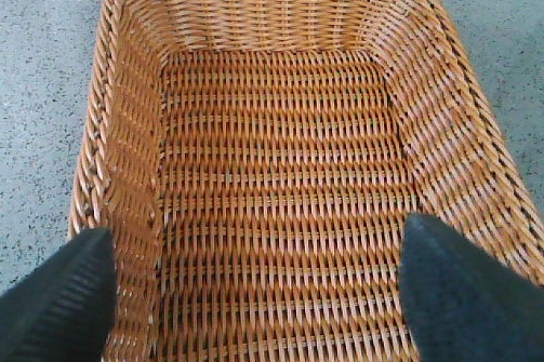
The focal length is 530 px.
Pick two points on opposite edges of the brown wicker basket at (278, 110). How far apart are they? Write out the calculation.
Physical size: about 24.3 cm
Edges: (75, 183), (521, 183)
Apparent size = 521 - 75 = 446 px
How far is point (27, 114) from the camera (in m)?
0.382
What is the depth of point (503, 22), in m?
0.490
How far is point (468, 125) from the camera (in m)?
0.330
